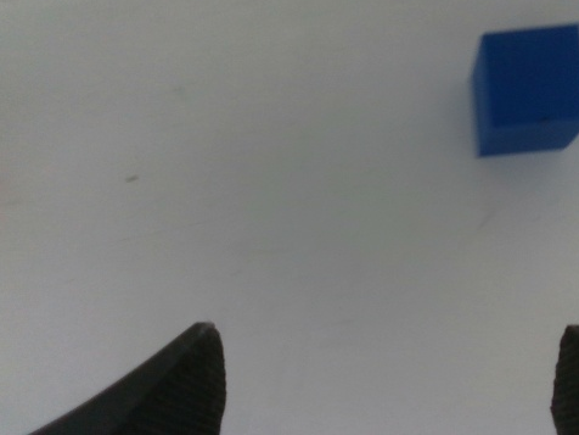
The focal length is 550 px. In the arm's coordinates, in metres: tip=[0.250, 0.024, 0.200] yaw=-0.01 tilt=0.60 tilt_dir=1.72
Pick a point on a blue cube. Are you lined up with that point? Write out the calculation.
Blue cube: pixel (528, 79)
Where the gripper would land if lowered straight down: (410, 353)
Error right in the image ≈ 0.062 m
Error up in the image ≈ 0.135 m
Image right, in the arm's axes = (cos(yaw), sin(yaw)) = (cos(-0.01), sin(-0.01)) = (1.000, -0.010)
Image up, in the arm's axes = (-sin(yaw), cos(yaw)) = (0.010, 1.000)
Move = error right × image right + error up × image up = 0.062 × (1.000, -0.010) + 0.135 × (0.010, 1.000) = (0.063, 0.134) m
New position = tip + move = (0.250, 0.024) + (0.063, 0.134) = (0.313, 0.158) m
Length of the move = √(0.063² + 0.134²) = 0.148 m
Lined up (within 0.02 m)? 0.148 ≥ 0.02, so no
